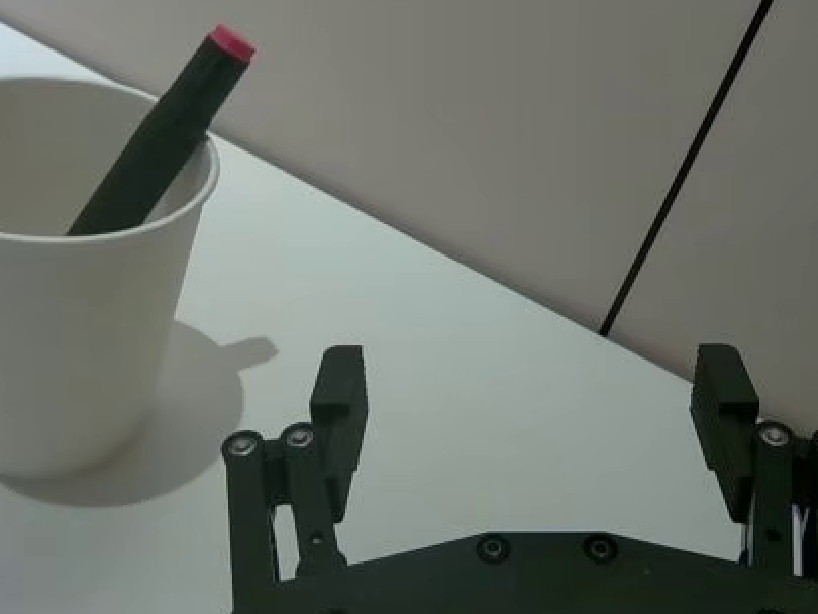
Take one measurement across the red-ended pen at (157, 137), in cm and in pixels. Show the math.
Actual size ≈ 1.7 cm
Opposite edges: (139, 124), (187, 158)
Apparent size = √((187 − 139)² + (158 − 124)²) = 59 px
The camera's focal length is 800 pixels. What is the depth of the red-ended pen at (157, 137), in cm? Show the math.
Distance from the camera = focal length × actual size ÷ apparent size = 800 × 1.7 ÷ 59 = 23.1 cm
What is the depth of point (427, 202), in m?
0.433
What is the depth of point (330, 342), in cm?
35.0
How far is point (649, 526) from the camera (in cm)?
32.1
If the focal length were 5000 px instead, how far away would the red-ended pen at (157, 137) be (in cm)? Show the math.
Distance from the camera = focal length × actual size ÷ apparent size = 5000 × 1.7 ÷ 59 = 144.1 cm
